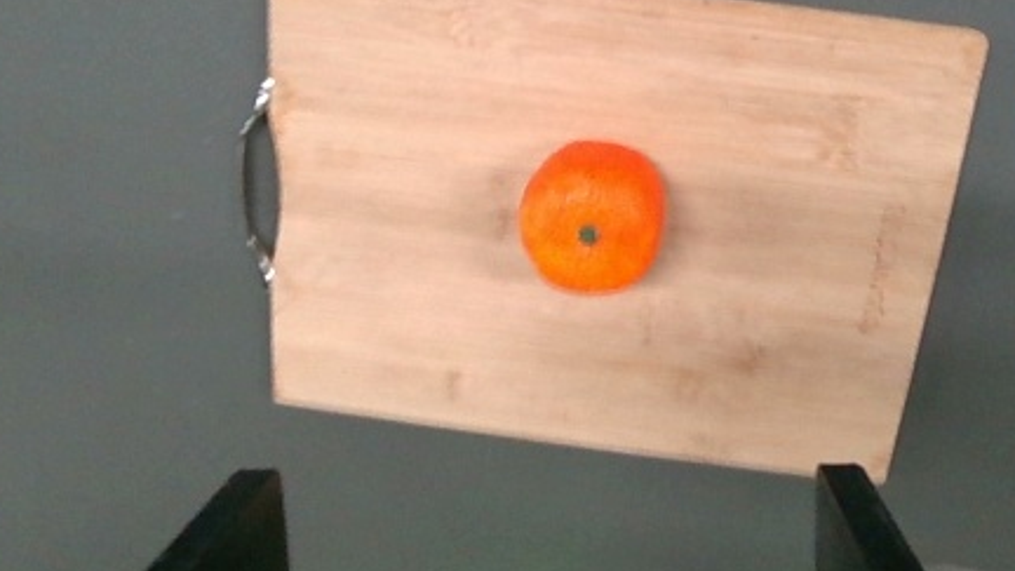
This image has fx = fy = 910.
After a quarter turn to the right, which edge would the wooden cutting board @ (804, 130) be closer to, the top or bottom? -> Bottom.
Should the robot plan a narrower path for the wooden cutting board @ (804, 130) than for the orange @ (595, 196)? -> No.
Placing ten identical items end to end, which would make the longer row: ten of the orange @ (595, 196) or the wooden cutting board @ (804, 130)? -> The wooden cutting board.
